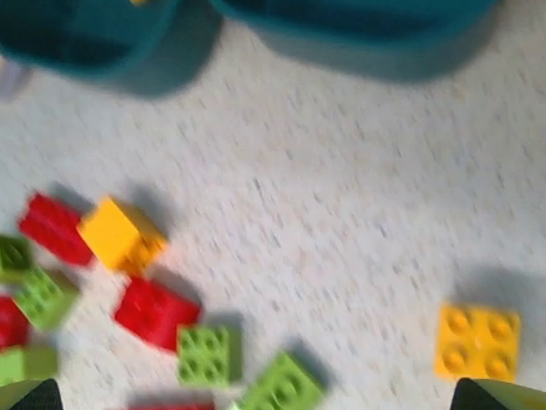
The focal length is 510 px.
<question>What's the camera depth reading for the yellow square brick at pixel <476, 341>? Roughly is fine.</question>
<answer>21cm</answer>
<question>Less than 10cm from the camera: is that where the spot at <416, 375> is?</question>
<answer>no</answer>
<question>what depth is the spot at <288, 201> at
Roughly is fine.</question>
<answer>30cm</answer>
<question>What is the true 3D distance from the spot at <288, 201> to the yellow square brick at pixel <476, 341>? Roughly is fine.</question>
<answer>13cm</answer>
